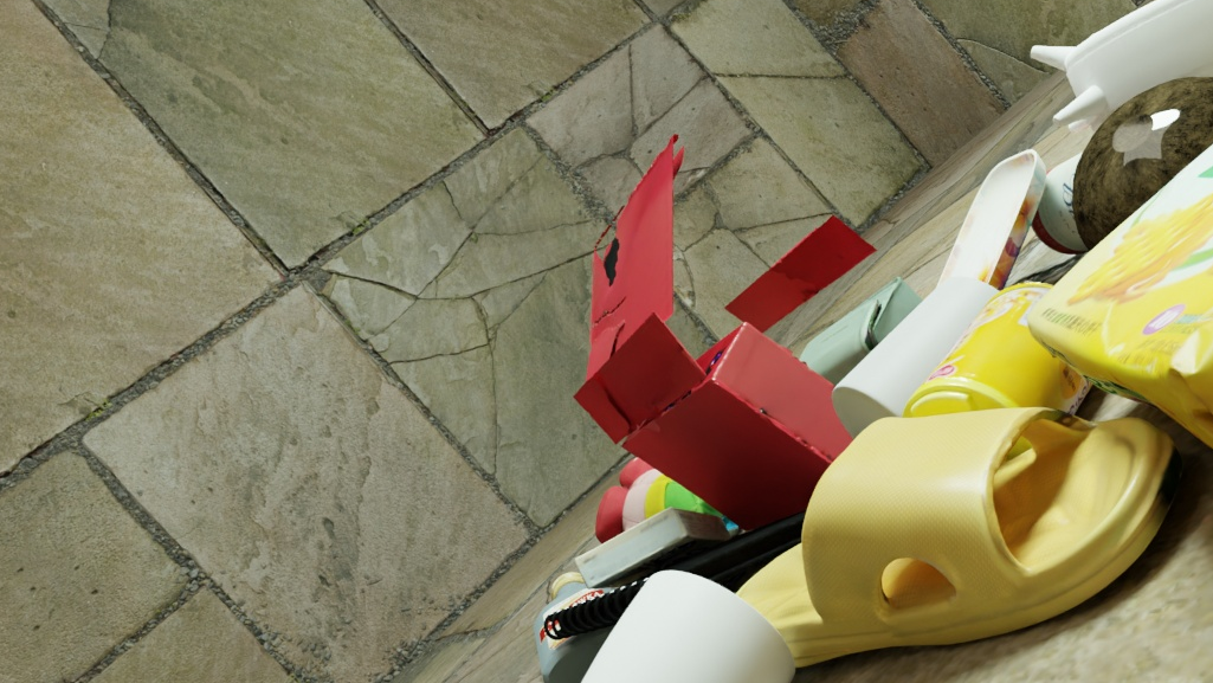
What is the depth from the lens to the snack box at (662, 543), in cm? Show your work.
Edges: (580, 575), (720, 518)
True span across the view ≈ 11.4 cm
Apparent span = √((720 - 580)² + (575 - 518)²) = 151 px
Focal length ≈ 1090 px
Depth = focal length × true span / apparent span = 1090 × 11.4 / 151 = 82.3 cm
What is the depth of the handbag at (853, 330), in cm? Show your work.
Edges: (815, 371), (906, 282)
True span across the view ≈ 12.0 cm
Apparent span = √((906 - 815)² + (371 - 282)²) = 127 px
Depth = focal length × true span / apparent span = 1090 × 12.0 / 127 = 103.0 cm
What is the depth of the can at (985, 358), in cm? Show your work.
Edges: (917, 389), (1089, 389)
True span across the view ≈ 8.4 cm
Apparent span = 1089 - 917 = 172 px
Depth = focal length × true span / apparent span = 1090 × 8.4 / 172 = 53.2 cm
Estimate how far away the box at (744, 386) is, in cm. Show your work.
Edges: (593, 271), (849, 444)
True span across the view ≈ 22.5 cm
Apparent span = √((849 - 593)² + (444 - 271)²) = 309 px
Depth = focal length × true span / apparent span = 1090 × 22.5 / 309 = 79.4 cm
